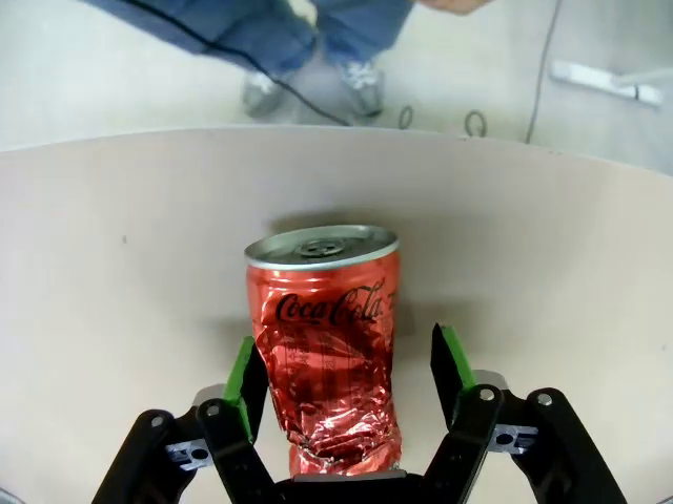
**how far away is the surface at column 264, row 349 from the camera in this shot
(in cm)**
11.4 cm.

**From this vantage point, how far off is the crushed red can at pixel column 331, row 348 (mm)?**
109 mm.

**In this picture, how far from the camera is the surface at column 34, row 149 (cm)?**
14.2 cm.

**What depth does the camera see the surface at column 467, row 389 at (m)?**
0.104 m.

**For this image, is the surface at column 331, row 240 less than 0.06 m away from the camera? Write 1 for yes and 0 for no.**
0

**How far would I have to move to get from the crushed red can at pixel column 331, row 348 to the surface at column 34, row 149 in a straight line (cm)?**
17.1 cm.

